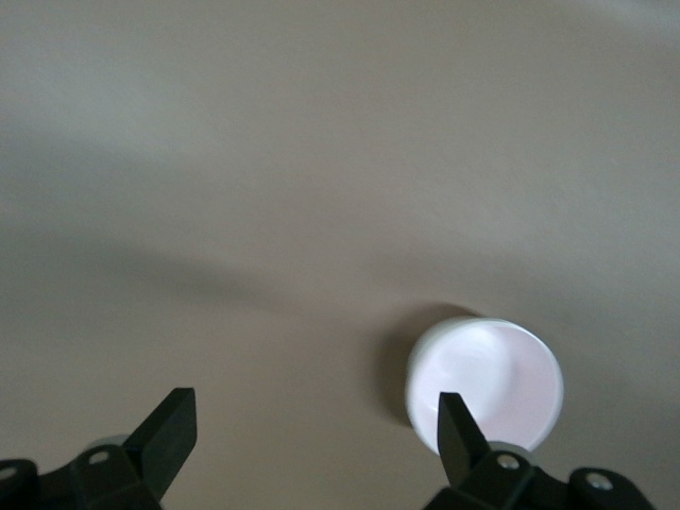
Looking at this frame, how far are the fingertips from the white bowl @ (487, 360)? Roughly 8.6 inches.
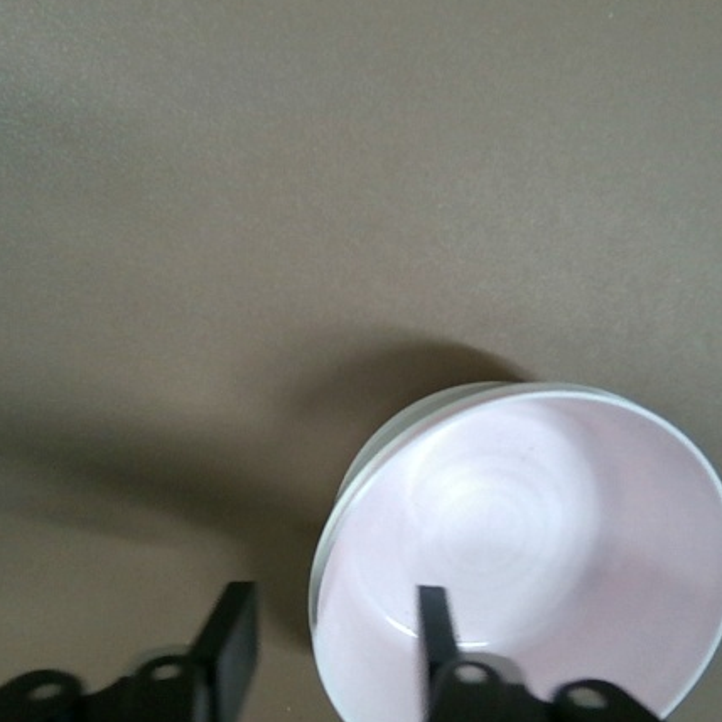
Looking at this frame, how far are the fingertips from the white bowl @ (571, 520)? Roughly 3.2 inches.
